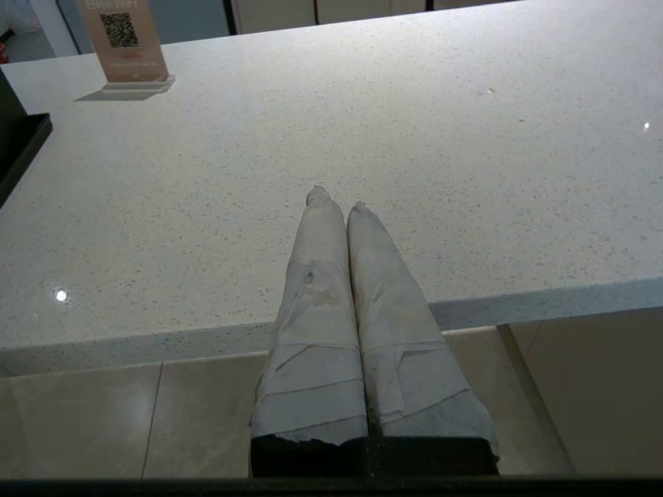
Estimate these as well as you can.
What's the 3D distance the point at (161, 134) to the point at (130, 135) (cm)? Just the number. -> 4.2
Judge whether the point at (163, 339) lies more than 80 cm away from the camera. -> no
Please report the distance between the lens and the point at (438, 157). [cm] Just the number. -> 46.3
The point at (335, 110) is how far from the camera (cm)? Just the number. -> 53.2
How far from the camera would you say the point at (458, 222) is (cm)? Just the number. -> 39.8
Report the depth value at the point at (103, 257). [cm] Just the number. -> 39.4
